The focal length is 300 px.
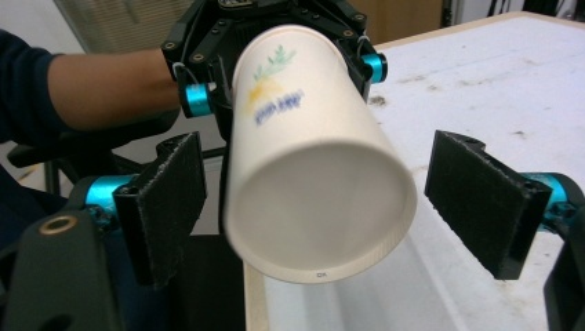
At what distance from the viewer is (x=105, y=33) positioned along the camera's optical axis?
1657 mm

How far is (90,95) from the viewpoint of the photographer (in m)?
0.330

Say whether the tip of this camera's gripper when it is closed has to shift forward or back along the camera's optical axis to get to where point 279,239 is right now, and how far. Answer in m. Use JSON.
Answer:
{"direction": "back", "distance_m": 0.030}

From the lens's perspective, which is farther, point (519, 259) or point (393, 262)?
point (393, 262)

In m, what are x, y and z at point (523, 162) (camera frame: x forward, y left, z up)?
(0.253, -0.196, 0.002)

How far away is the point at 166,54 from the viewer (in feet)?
0.513

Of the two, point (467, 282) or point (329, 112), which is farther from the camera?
point (467, 282)

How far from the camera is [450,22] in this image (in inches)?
70.09

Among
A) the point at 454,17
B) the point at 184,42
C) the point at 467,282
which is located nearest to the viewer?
the point at 184,42

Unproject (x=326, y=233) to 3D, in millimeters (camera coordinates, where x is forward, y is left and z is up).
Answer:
(83, -9, -19)

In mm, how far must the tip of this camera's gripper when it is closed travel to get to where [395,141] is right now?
223

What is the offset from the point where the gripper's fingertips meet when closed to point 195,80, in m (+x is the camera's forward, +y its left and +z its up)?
(0.032, 0.056, 0.047)

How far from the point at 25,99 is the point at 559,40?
2.234 feet

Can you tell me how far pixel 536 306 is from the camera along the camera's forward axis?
0.166m

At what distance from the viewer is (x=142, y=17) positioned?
5.373 ft

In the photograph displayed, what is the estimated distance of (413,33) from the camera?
1794mm

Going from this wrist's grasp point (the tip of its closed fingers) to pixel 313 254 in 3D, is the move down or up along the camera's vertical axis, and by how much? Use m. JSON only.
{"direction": "down", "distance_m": 0.019}

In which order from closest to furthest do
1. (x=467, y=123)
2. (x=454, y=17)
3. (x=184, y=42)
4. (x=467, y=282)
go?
(x=184, y=42)
(x=467, y=282)
(x=467, y=123)
(x=454, y=17)

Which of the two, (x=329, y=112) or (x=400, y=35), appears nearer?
(x=329, y=112)

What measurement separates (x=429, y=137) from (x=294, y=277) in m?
0.265

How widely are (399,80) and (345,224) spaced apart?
1.268ft

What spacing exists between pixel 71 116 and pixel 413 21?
1.883 meters

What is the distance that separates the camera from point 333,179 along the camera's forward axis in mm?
74

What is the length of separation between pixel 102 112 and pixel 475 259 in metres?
0.389

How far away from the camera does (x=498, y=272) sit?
75 mm

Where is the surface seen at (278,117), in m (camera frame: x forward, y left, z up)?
(0.077, 0.004, 0.012)

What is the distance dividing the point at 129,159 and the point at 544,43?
5.287ft
